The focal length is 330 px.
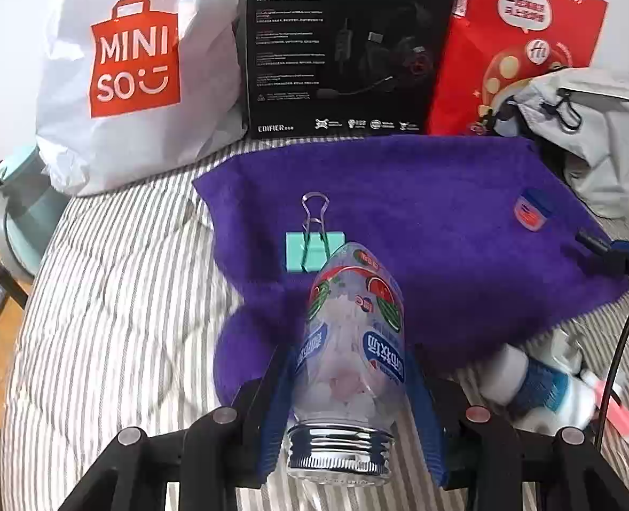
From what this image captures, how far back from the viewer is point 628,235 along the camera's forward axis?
281mm

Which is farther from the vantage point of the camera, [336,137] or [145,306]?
[336,137]

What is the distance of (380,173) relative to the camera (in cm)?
30.5

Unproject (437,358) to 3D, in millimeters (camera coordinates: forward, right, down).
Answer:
(164, 66, 57)

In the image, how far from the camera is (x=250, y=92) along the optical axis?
313 millimetres

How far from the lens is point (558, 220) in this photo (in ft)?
0.899

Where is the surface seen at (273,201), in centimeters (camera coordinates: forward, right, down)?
(27.3, -3.5, -4.6)

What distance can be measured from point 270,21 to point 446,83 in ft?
0.662

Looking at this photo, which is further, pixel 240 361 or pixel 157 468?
pixel 240 361

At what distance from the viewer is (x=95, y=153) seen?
0.256 m

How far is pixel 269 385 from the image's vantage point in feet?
0.289

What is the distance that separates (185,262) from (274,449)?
199mm

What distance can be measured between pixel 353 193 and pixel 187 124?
171 mm

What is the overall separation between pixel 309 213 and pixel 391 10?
0.223 meters

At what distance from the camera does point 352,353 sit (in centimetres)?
10.0

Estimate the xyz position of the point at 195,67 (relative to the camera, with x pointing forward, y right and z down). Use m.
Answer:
(0.236, -0.106, -0.162)

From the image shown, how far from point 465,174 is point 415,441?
273 millimetres

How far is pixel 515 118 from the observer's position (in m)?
0.326

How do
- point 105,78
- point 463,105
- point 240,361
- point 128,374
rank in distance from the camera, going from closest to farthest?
point 240,361
point 128,374
point 105,78
point 463,105

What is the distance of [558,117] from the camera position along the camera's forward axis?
0.840 feet

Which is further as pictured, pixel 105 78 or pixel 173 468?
pixel 105 78

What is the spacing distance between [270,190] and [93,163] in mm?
188

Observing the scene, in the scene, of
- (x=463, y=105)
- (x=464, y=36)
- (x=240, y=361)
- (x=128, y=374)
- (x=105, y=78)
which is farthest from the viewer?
(x=463, y=105)
